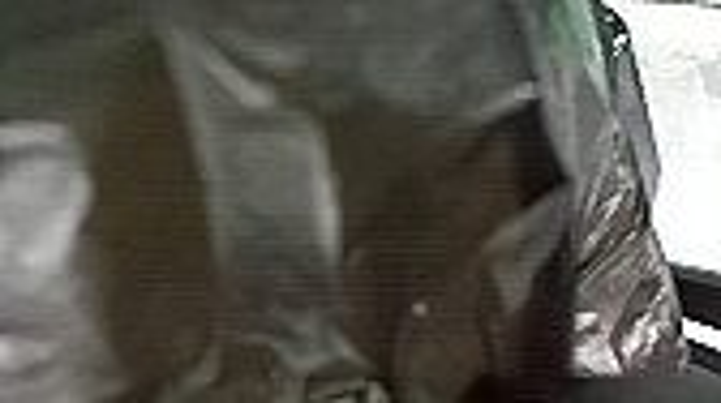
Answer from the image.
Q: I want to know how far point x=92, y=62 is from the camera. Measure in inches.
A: 3.3 inches
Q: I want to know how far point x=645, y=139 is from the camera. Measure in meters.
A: 0.549 meters
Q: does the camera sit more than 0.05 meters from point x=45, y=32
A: yes
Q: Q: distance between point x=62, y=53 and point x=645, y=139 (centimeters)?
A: 66.3 centimeters
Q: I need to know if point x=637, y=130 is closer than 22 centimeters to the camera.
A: no
